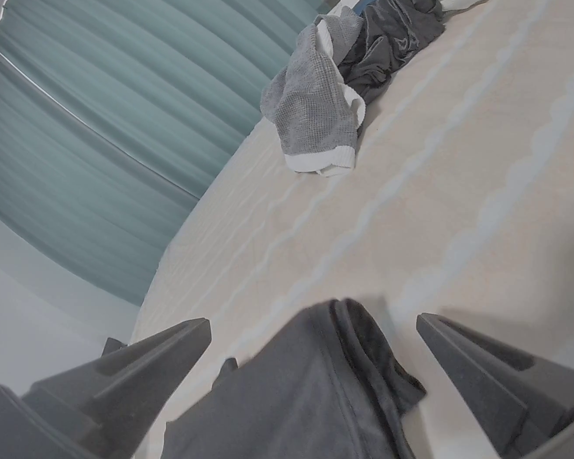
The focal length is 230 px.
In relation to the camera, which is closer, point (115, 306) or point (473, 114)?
point (473, 114)

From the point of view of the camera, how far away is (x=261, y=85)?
126.0cm

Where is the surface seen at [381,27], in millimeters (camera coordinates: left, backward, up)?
(-122, -215, 267)

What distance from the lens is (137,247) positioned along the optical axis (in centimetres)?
184.3

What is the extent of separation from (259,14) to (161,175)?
1.262m

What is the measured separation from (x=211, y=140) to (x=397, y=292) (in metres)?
1.569

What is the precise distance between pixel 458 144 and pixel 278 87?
26.3 centimetres

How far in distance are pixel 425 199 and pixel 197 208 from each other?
1.159 metres

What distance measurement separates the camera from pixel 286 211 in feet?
0.940

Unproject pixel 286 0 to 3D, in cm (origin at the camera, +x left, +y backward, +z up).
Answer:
(3.5, -96.6, 136.4)

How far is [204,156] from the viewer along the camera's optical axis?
4.888ft

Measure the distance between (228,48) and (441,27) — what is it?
1.354 metres

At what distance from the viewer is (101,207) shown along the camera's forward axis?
1559 millimetres

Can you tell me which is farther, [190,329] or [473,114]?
[473,114]

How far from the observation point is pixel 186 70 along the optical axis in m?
1.140

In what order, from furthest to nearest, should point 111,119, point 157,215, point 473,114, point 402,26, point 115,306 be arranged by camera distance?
point 115,306
point 157,215
point 111,119
point 402,26
point 473,114

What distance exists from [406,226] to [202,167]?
1619mm

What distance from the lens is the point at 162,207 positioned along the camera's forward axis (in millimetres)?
1669

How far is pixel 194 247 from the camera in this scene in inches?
26.61

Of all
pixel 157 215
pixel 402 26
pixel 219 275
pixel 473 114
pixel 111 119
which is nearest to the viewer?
pixel 473 114

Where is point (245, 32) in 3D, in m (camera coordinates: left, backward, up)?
(0.275, -1.058, 1.167)

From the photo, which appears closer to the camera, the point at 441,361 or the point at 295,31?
the point at 441,361

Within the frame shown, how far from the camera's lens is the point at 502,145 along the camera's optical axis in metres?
0.095
